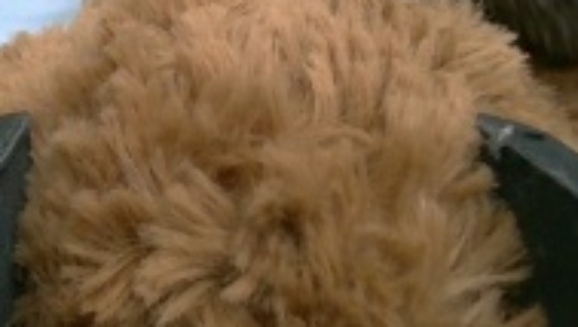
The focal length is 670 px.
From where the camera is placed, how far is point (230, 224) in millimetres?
71

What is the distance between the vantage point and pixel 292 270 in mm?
69

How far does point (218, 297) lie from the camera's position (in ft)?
0.226

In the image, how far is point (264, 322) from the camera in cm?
6.8

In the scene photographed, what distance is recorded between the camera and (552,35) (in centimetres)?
12.6

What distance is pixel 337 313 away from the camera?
68mm

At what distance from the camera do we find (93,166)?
0.074 meters

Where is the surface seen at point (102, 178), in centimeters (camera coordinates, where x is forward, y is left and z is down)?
(7.3, 2.1, 0.2)

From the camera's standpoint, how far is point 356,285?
6.9 cm

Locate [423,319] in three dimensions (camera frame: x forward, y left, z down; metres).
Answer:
(0.070, -0.013, 0.015)

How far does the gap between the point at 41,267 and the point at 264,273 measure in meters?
0.026

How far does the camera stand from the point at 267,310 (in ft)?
0.224

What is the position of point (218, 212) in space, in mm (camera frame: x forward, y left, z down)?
(71, 8, 5)

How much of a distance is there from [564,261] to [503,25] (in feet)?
0.230

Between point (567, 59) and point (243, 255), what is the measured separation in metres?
0.085
